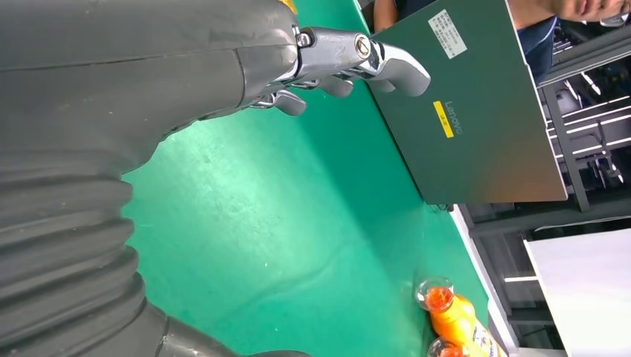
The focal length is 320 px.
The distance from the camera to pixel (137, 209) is 20.7 centimeters.
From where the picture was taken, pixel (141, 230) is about 20.5 centimeters away.
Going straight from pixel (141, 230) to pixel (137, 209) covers 1.4 centimeters.
